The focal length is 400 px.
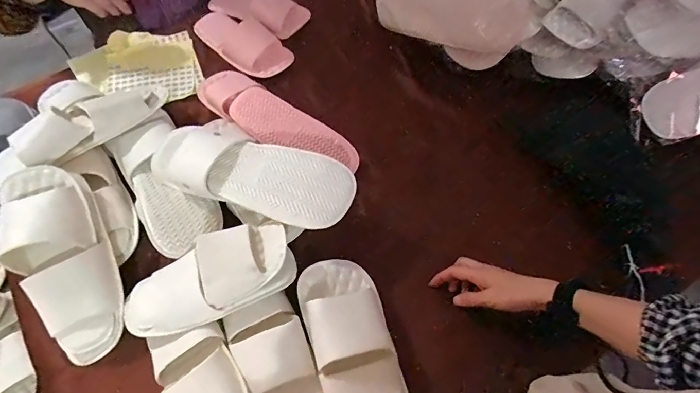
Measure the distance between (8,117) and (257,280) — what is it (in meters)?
0.57

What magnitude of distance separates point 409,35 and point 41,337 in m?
0.79

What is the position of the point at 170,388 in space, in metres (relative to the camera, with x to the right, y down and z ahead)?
(-0.224, 0.239, 0.498)

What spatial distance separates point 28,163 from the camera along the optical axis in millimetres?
587

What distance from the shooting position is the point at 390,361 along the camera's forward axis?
1.712 feet

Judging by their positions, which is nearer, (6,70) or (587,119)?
(587,119)

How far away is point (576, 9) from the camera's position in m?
0.66

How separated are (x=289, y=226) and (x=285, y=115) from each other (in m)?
0.21

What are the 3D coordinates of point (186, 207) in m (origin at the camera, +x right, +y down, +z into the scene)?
(-0.255, 0.016, 0.621)

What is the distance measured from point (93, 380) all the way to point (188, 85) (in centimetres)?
52.7

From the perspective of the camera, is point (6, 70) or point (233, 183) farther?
point (6, 70)

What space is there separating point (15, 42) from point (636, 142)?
2.48m

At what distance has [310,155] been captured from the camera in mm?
584

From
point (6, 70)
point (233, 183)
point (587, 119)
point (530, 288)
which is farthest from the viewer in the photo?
point (6, 70)

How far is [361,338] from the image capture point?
0.53 metres

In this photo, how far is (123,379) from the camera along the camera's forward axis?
1.839ft

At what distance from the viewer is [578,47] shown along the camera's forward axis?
686 millimetres

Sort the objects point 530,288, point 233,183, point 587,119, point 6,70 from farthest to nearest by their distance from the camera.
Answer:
point 6,70
point 587,119
point 233,183
point 530,288

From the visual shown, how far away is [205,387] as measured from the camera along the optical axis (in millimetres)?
498

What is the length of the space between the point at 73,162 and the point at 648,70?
952mm

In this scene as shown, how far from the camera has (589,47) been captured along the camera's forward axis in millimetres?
682

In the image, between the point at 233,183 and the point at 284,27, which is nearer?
the point at 233,183

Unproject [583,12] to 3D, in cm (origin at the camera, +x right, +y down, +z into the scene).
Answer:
(38.8, -30.6, 66.2)
